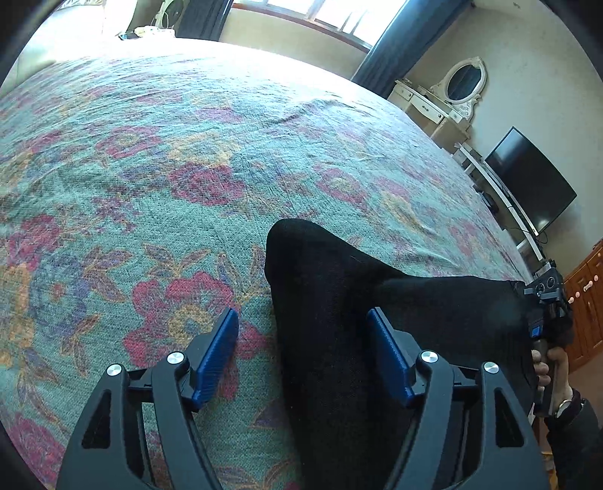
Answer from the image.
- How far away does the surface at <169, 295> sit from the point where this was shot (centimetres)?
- 11.3 centimetres
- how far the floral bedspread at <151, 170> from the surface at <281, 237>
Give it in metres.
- 0.136 metres
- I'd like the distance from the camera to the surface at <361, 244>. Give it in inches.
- 8.1 inches
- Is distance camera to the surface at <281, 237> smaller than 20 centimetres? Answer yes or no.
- Yes
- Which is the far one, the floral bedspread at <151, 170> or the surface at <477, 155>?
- The surface at <477, 155>
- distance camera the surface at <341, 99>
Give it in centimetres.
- 58.6 centimetres
